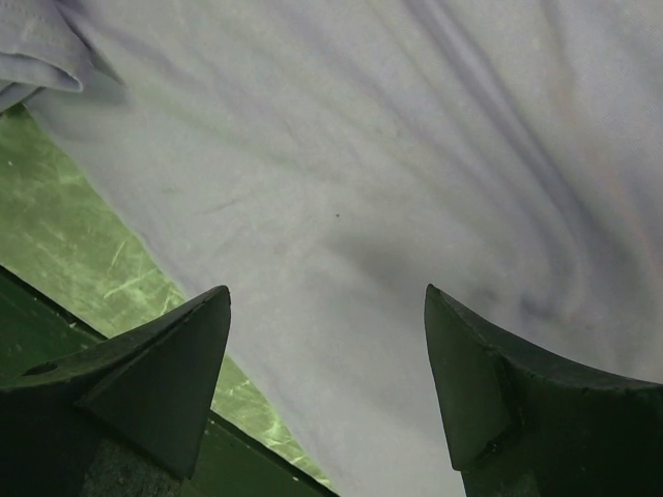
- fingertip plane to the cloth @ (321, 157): 69mm
